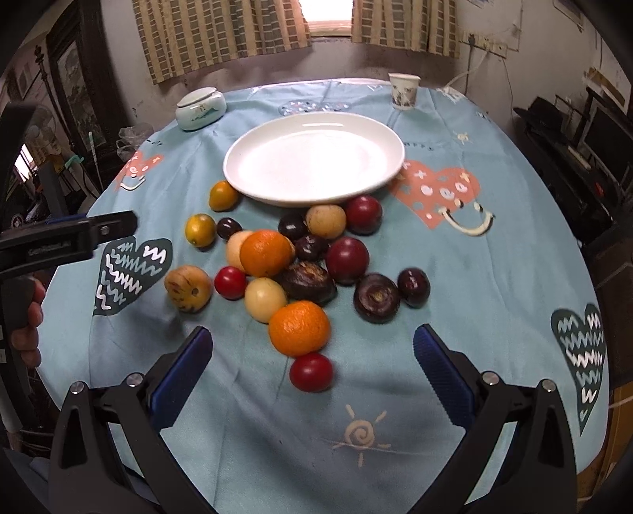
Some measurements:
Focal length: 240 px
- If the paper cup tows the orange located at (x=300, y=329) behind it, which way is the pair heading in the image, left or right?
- Right.
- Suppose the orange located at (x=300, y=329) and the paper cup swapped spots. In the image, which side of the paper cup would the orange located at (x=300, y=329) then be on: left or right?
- Right.
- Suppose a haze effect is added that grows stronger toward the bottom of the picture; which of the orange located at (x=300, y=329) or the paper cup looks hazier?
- The orange.
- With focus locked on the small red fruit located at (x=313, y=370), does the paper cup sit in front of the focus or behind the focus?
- Behind the focus.
